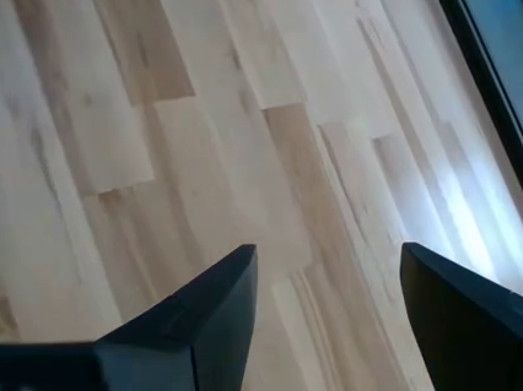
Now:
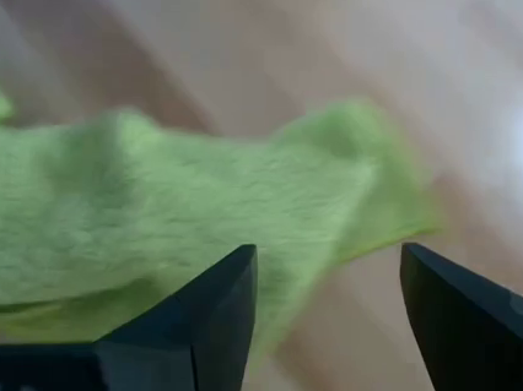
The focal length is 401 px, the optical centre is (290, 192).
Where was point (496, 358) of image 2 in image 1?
on the gripper
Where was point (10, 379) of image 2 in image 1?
on the gripper
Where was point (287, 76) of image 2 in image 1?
[232, 1]
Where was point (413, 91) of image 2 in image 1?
[310, 50]
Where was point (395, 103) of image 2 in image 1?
[296, 52]
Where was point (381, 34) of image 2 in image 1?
[306, 7]
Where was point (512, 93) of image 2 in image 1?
[373, 83]
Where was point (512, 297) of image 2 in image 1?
on the gripper
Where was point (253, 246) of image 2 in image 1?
on the gripper
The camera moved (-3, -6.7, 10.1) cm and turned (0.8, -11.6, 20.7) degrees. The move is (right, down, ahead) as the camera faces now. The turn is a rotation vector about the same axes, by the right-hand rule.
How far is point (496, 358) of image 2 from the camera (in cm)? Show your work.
Same point in image 1: it moves with the camera, so can't triangulate
Estimated depth ~ 6.4 cm
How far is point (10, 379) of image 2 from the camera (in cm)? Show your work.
Same point in image 1: it moves with the camera, so can't triangulate
Estimated depth ~ 3.6 cm
